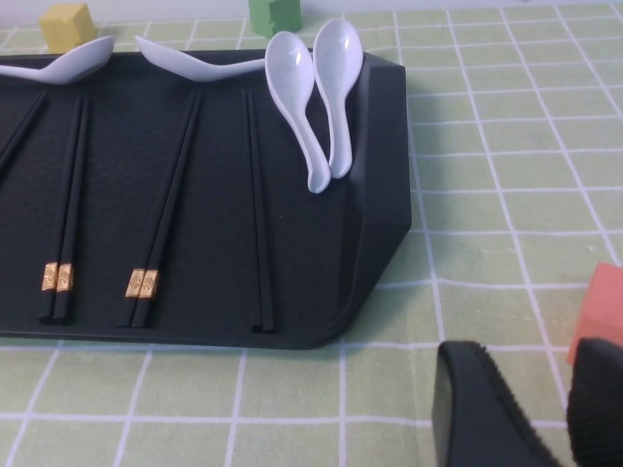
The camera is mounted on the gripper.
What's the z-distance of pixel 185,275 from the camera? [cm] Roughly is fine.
approximately 33 centimetres
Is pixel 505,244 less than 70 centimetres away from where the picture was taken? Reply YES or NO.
YES
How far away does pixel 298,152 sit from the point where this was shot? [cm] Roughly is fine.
approximately 41 centimetres
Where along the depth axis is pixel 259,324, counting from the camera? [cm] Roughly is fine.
approximately 30 centimetres
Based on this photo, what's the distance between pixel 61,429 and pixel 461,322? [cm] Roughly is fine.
approximately 20 centimetres
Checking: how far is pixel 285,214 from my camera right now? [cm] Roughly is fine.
approximately 36 centimetres
